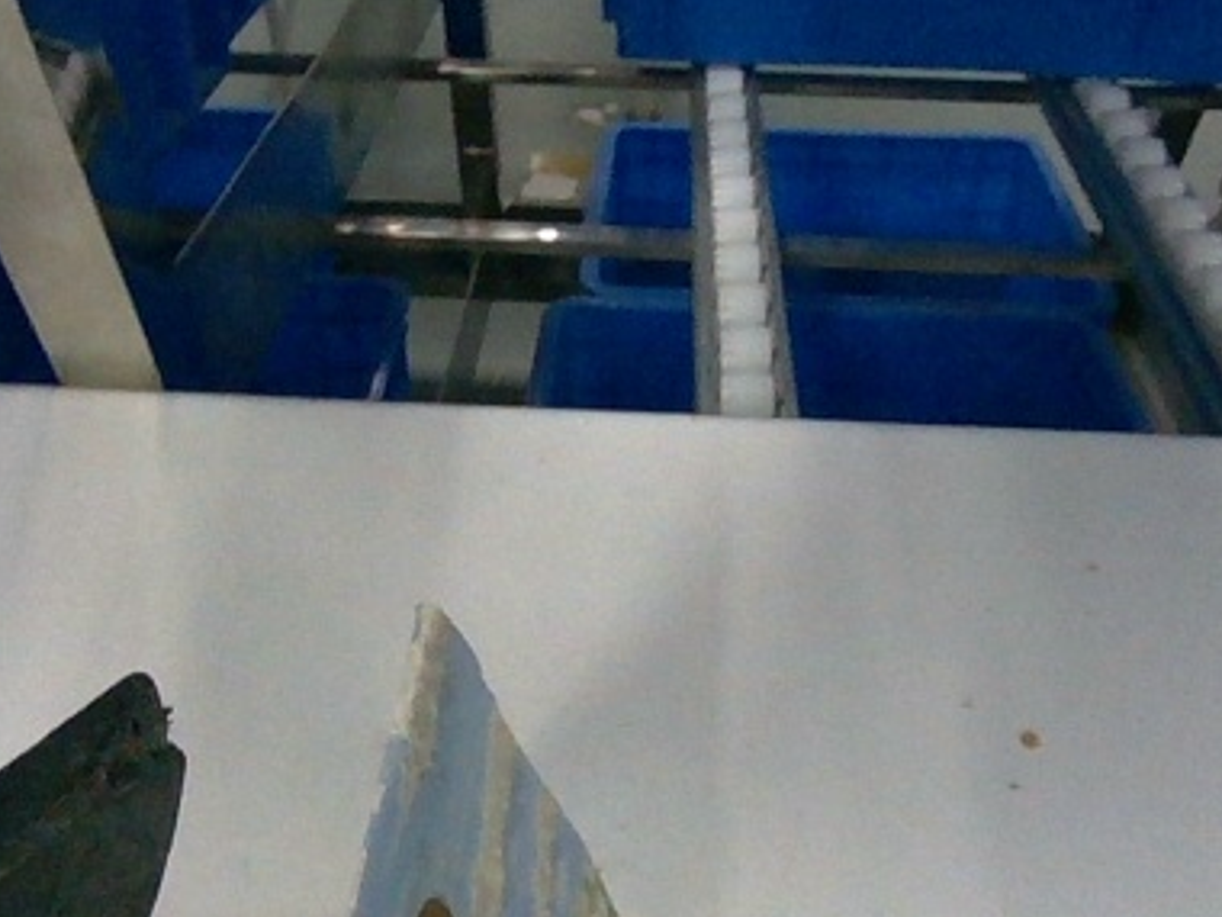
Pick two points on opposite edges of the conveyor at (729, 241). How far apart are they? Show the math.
Physical size ≈ 4.0 cm
Edge pixels: (693, 243), (774, 240)
Apparent size = √((774 - 693)² + (243 - 240)²) = 81 px
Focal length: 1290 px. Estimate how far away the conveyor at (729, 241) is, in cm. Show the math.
Distance from the camera = focal length · physical size / apparent size = 1290 · 4.0 / 81 = 63.7 cm
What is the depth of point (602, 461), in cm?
41.3
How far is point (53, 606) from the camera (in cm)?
38.2
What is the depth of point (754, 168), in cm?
69.1
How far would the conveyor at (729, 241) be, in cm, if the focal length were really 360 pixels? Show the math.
Distance from the camera = focal length · physical size / apparent size = 360 · 4.0 / 81 = 17.8 cm
